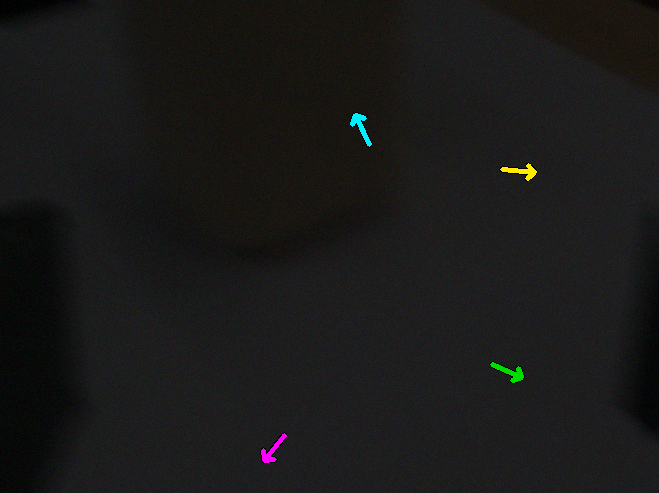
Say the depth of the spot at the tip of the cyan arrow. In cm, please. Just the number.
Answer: 33.9
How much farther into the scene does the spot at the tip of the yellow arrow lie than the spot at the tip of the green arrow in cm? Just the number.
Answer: 9.4
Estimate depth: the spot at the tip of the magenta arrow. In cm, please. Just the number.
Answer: 27.8
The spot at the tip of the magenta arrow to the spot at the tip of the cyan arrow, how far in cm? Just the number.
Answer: 12.8
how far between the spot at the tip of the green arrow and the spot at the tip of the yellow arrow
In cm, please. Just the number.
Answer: 12.0
